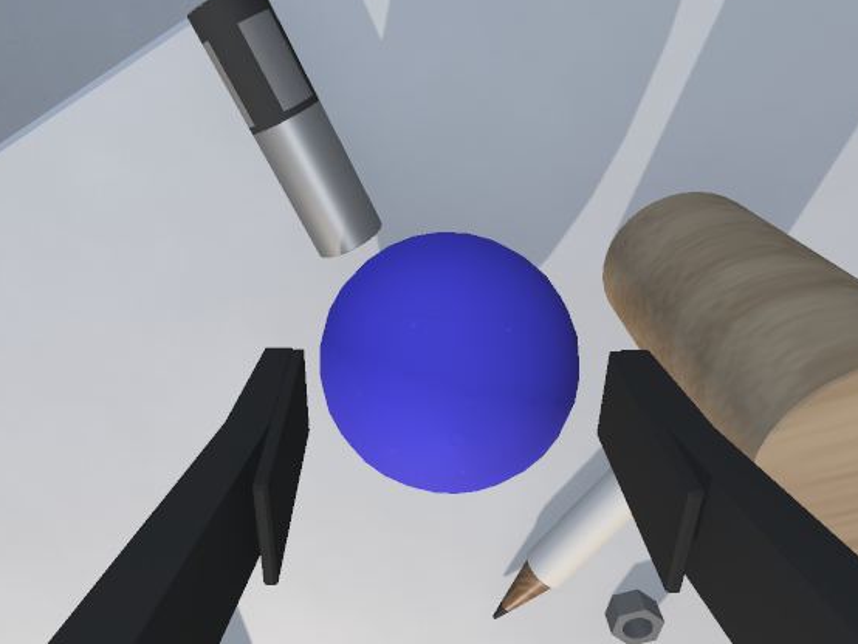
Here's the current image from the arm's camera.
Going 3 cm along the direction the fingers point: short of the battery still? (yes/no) Yes
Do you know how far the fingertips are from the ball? 0.8 cm
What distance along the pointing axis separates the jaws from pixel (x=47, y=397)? 6.6 cm
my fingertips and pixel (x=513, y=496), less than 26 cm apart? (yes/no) Yes
